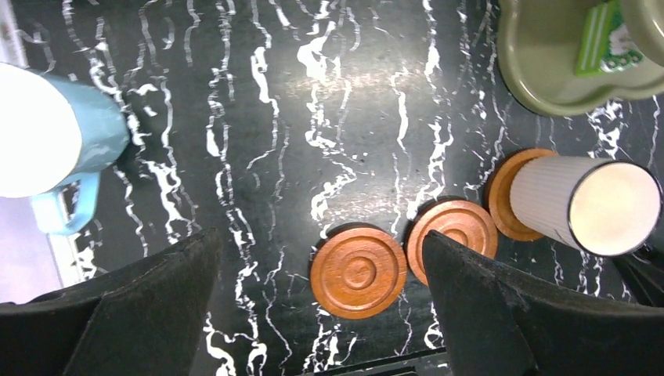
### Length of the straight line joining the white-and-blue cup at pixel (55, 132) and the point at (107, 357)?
Roughly 0.200 meters

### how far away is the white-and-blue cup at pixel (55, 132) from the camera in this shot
Roughly 0.211 meters

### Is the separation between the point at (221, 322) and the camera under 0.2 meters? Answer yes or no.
No

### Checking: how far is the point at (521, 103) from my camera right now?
Roughly 0.372 meters

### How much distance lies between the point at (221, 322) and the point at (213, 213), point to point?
Roughly 0.126 meters

